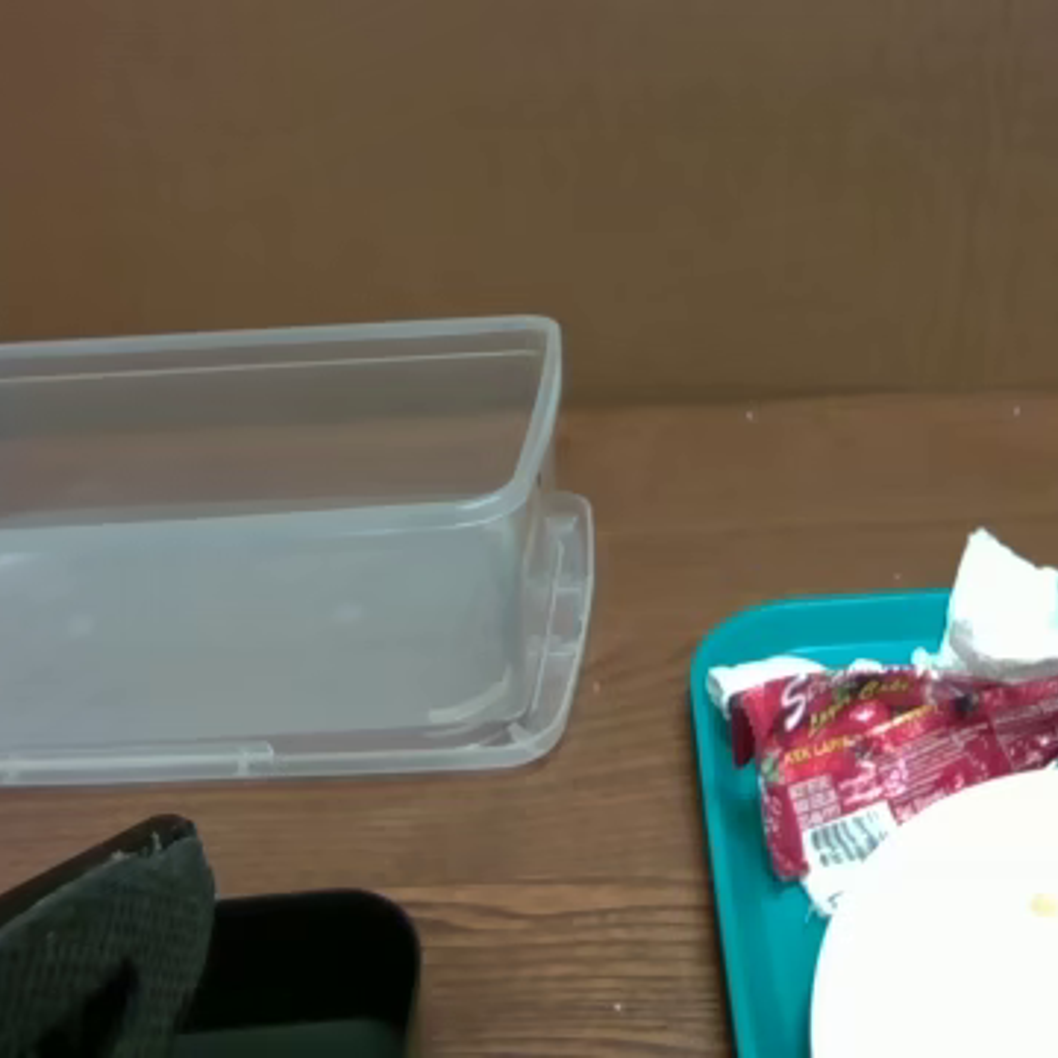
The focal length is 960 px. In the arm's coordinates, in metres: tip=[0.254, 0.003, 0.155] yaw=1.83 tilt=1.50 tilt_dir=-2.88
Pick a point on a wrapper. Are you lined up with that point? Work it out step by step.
Wrapper: pixel (903, 747)
Where the gripper would land if lowered vertically: below the picture
Offset right in the picture: about 0.068 m
Offset up in the picture: about 0.160 m
Picture right, in the arm's axes = (cos(yaw), sin(yaw)) = (cos(1.83), sin(1.83)) = (-0.256, 0.967)
Picture up, in the arm's axes = (-sin(yaw), cos(yaw)) = (-0.967, -0.256)
Move = offset right * picture right + offset up * picture up = 0.068 * (-0.256, 0.967) + 0.160 * (-0.967, -0.256) = (-0.172, 0.025) m
Target = tip + move = (0.254, 0.003) + (-0.172, 0.025) = (0.082, 0.028) m
Length of the move = sqrt((-0.172)^2 + 0.025^2) = 0.174 m
Lined up (within 0.02 m)? 0.174 >= 0.02, so no
